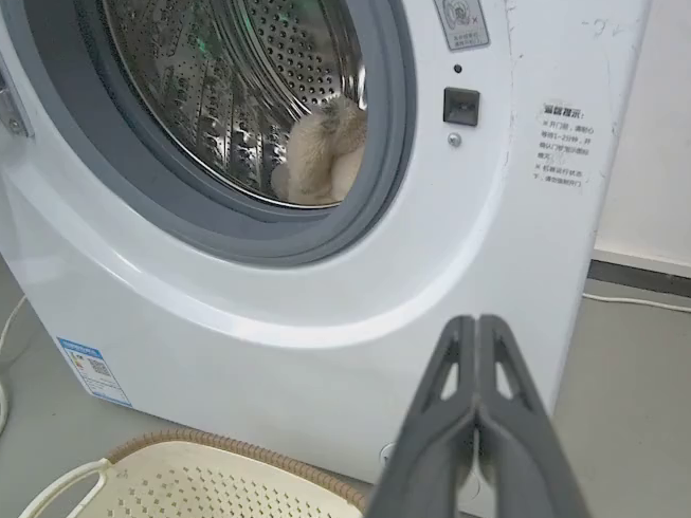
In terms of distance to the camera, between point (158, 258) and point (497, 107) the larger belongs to point (158, 258).
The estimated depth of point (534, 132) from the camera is 11.4 inches.
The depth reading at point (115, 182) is 20.4 inches.
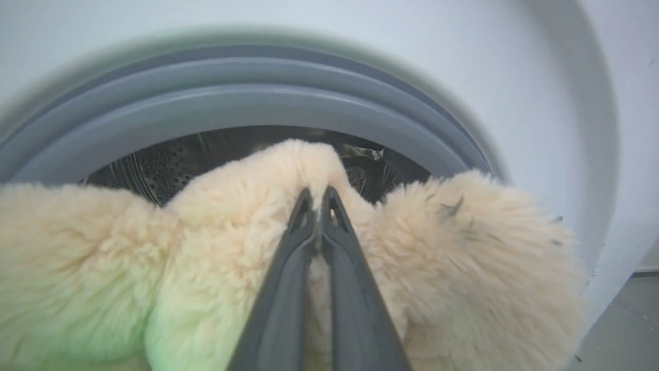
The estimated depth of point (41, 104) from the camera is 3.4 inches.
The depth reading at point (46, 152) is 3.7 inches.
